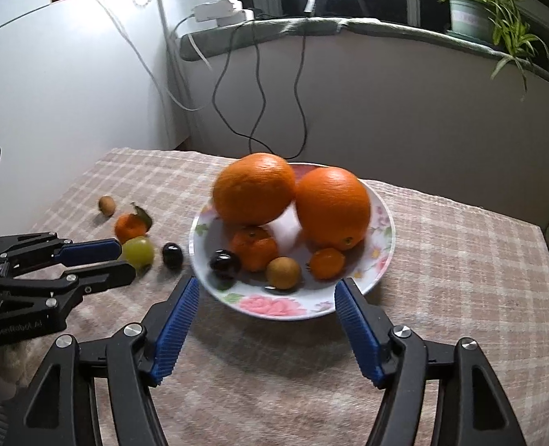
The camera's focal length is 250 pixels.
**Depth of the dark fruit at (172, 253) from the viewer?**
8.6in.

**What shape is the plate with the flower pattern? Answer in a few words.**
Round

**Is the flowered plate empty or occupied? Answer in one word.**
Occupied

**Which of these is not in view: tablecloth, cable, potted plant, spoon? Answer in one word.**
Spoon

